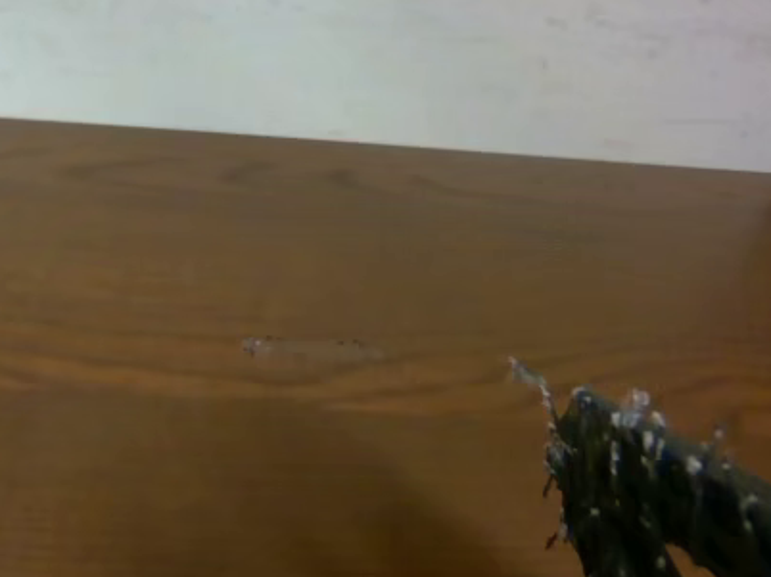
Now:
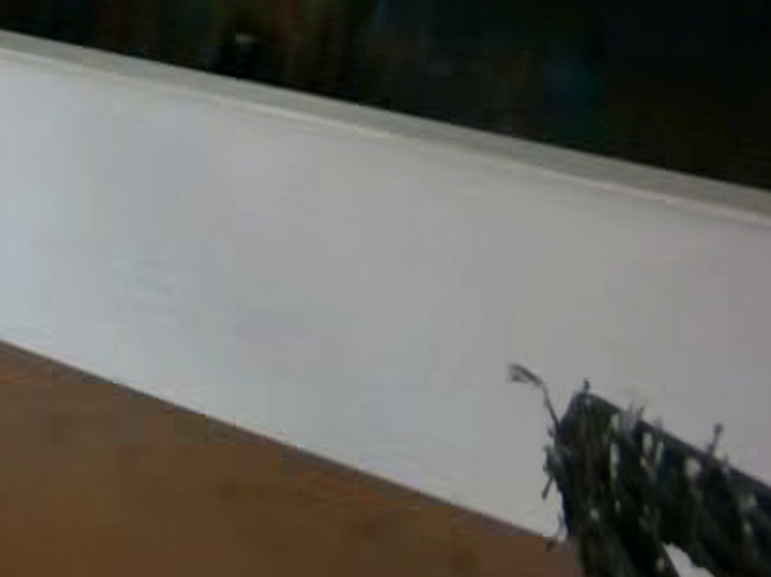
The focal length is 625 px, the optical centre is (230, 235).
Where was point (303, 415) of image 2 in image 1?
[141, 73]
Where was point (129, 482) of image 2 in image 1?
out of view
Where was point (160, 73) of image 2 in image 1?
out of view
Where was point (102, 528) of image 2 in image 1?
out of view
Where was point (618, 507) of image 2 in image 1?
on the gripper
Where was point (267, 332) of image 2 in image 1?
out of view
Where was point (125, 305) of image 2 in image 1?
out of view
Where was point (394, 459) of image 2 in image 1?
[250, 98]
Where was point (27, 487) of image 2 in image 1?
out of view
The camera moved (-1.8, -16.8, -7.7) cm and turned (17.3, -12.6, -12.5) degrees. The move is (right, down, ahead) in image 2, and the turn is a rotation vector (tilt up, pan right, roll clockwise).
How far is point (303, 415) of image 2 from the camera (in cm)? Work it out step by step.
In image 1: (141, 73)
Lens distortion: small
Without the rotation = (141, 73) rotated by (-17.3, 12.6, 12.5) degrees = (295, 265)
Disparity in y = 265 - 415 = -150 px
Pixels from centre = 265 - 235 = 30 px
Depth = (focal length * move down - pixels from centre * move ahead) / disparity = (625 * (-16.8) - 30 * (-7.7)) / (-150) = (-10500 - (-231)) / (-150) = -10269 / (-150) = 68.5 cm
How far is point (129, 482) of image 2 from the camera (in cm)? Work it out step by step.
In image 1: out of view, so can't triangulate
Depth by eye ≈ 61.0 cm
